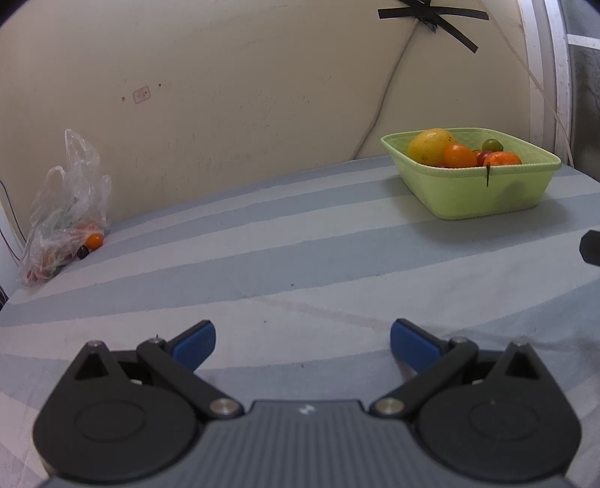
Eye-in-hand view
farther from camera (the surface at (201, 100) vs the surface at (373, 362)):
surface at (201, 100)
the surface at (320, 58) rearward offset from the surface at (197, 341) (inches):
10.0
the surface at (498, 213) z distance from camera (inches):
8.8
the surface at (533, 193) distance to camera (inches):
8.0
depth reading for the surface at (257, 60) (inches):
14.3
